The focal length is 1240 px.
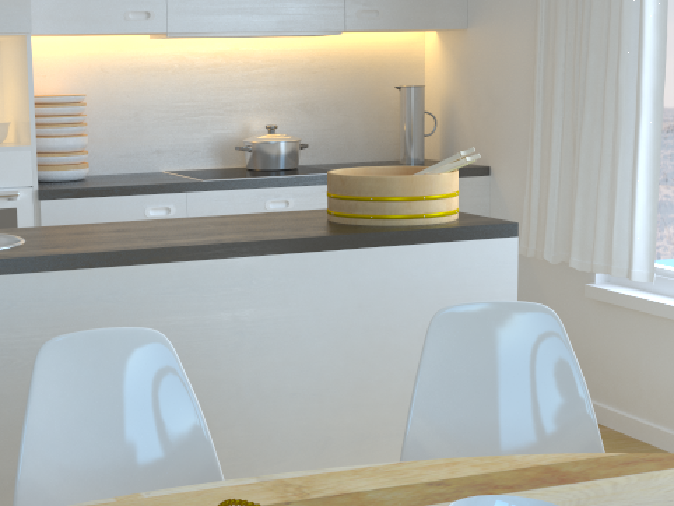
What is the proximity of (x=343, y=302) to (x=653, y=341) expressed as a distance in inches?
68.9

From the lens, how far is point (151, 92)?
17.9 ft

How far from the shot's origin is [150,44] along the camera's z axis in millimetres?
5412

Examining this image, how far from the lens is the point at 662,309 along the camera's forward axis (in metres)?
4.49

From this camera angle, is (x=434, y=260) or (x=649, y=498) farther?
(x=434, y=260)

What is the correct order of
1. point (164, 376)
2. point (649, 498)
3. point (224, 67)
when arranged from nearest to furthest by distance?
point (649, 498) → point (164, 376) → point (224, 67)

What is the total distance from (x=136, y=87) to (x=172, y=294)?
2515mm

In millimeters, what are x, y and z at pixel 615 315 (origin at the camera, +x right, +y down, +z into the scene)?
(1045, 236, 4808)

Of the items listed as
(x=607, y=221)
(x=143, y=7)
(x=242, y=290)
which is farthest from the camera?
(x=143, y=7)

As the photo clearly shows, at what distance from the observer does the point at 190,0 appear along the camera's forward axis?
16.6 feet

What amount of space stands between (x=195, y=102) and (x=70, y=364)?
3375 mm

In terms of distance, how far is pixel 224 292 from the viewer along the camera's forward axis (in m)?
3.15

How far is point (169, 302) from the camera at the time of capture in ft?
10.1

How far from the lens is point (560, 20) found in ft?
16.0

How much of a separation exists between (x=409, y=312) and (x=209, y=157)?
242 centimetres

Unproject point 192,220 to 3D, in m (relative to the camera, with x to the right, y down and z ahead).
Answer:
(-0.43, -0.10, 3.64)

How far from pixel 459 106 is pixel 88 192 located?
6.06 feet

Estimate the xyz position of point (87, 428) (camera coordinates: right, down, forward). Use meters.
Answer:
(-0.47, 0.33, 2.28)

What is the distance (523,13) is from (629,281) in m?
1.22

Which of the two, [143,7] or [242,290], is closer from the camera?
[242,290]

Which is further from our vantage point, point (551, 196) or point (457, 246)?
point (551, 196)

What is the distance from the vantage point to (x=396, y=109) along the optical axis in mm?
5967

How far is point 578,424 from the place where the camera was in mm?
2553
